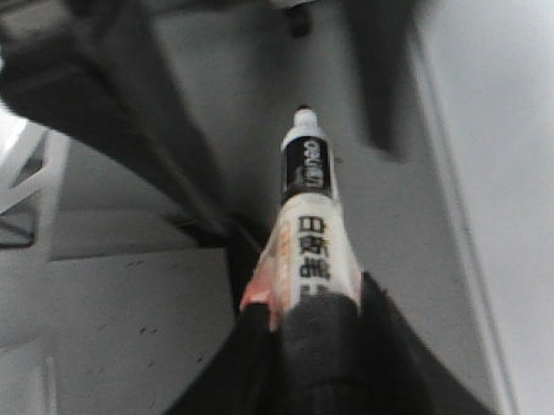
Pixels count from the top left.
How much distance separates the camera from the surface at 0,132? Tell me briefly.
440 millimeters, roughly.

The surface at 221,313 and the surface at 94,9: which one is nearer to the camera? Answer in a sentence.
I'd say the surface at 94,9.

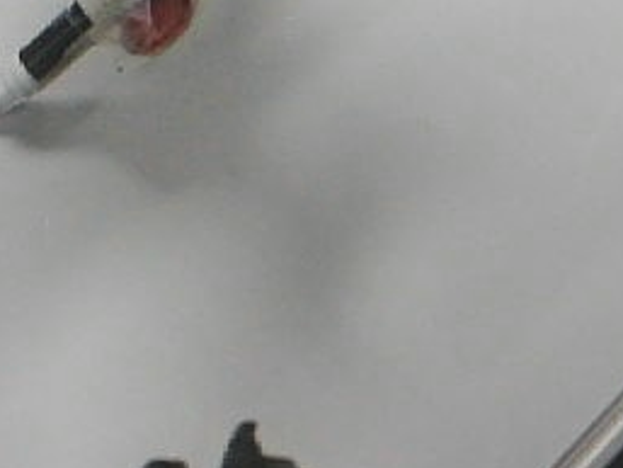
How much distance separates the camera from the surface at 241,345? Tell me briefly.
434 millimeters, roughly.

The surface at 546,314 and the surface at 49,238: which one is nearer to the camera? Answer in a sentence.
I'd say the surface at 49,238.

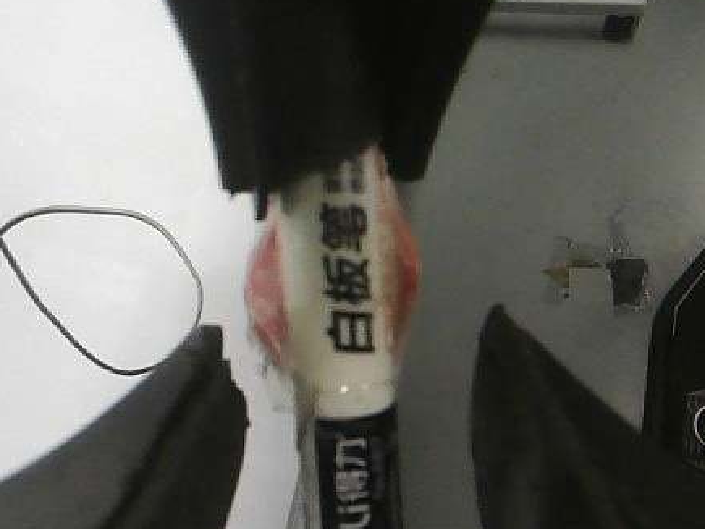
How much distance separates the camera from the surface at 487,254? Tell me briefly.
1148 millimeters, roughly.

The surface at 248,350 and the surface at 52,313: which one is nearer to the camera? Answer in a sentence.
I'd say the surface at 52,313.

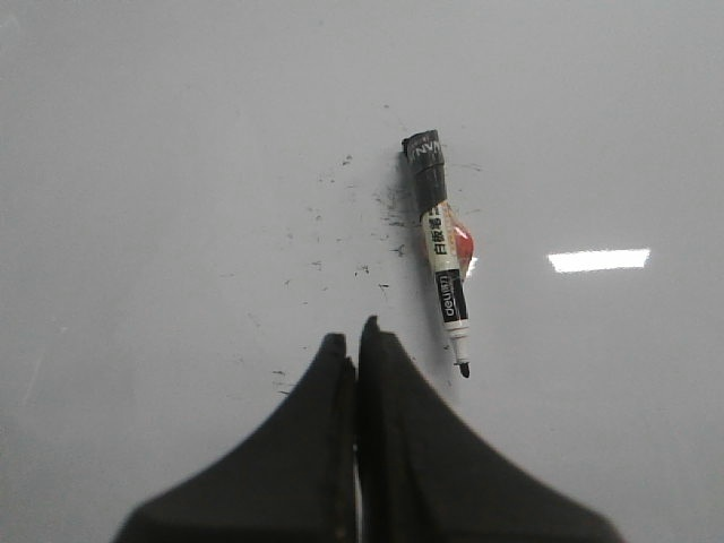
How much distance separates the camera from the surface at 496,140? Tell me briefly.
332 millimeters, roughly.

